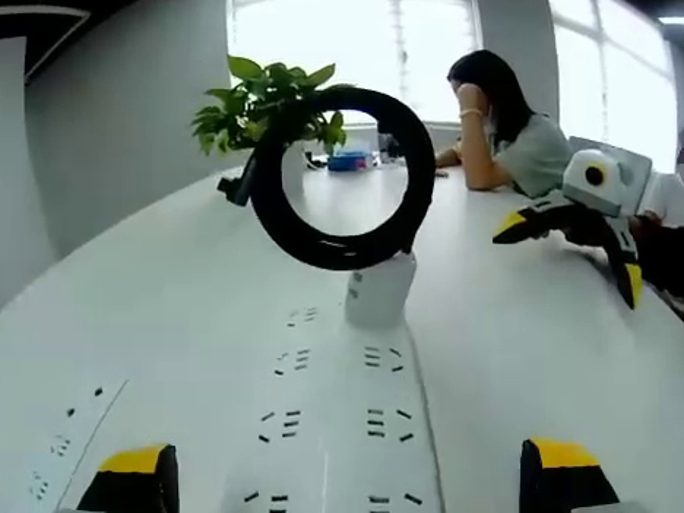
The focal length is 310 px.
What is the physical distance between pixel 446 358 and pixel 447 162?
0.91 meters

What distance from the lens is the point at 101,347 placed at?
0.23 m

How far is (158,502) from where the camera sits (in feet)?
0.17

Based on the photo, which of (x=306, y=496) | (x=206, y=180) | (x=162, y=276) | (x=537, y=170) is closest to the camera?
(x=306, y=496)

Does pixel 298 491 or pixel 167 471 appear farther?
pixel 298 491

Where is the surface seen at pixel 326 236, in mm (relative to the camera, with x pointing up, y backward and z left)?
(11, -166, 8)

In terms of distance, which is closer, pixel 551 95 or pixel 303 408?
pixel 303 408

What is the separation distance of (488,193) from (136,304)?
0.69 meters

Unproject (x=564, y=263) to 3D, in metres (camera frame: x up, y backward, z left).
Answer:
(0.002, -0.321, -0.282)

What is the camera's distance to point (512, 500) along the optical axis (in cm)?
9.9

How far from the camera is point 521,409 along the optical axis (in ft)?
0.49

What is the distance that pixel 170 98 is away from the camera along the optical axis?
1.82 metres

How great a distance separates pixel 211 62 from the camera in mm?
1741

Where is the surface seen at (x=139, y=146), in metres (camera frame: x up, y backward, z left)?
(0.923, -1.943, 1.554)

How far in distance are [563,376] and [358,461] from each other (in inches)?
6.50

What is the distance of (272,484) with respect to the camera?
0.10 meters

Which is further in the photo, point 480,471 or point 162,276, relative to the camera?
point 162,276

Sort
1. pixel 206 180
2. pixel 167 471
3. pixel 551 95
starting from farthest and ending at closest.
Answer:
1. pixel 551 95
2. pixel 206 180
3. pixel 167 471

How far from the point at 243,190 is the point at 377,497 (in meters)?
0.14

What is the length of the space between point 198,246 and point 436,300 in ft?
1.21

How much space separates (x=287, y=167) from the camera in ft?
2.20

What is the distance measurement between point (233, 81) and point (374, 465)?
229.5 cm

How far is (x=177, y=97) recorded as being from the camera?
1.82 m
